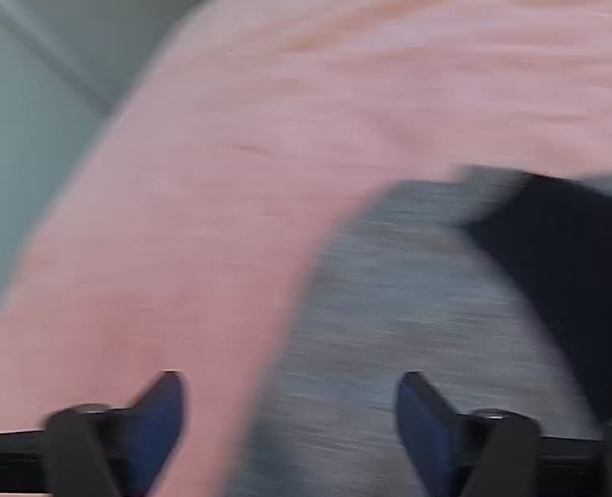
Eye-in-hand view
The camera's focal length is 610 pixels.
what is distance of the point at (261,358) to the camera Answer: 29.6cm or so.
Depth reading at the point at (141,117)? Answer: The point at (141,117) sits about 61.9cm away.
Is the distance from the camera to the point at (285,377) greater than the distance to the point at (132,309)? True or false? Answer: false
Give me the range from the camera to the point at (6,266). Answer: Its depth is about 83.2cm.
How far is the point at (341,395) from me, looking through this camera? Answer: It's 20.5cm away.
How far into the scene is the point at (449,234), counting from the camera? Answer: Looks like 23.3cm.
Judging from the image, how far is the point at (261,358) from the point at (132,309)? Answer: About 13.9cm, straight-line.
